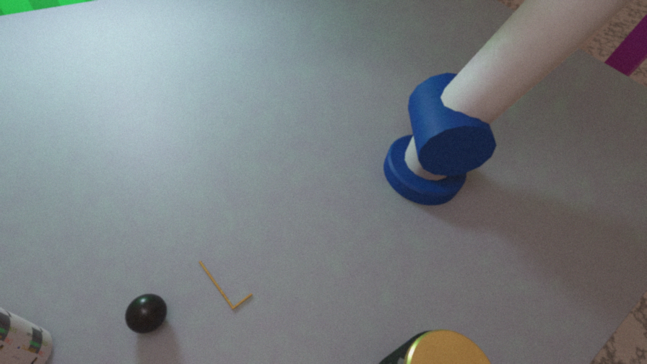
Tell me how much more distant the hex key at x=220, y=289 is than the ball at x=146, y=313. Report lengths in mm.
62 mm

Tell me how much more distant pixel x=409, y=222 is than pixel x=58, y=337. Report lengths in mm.
149 mm

Tell me how much more distant pixel x=396, y=256 is than pixel x=0, y=326. Report lengths in mm.
192 mm

In this picture, how far from the camera is pixel x=225, y=284 (mm)?
441 mm

Depth order question: does pixel x=426, y=151 come after pixel x=474, y=349 going away from the camera?
yes

Judging from the image, how far is the ball at x=146, y=313 from pixel x=396, y=256 (mm)?
322 mm

what's the real distance pixel x=58, y=337 to the hex key at x=220, y=289
Report lengths in mm.
178 mm

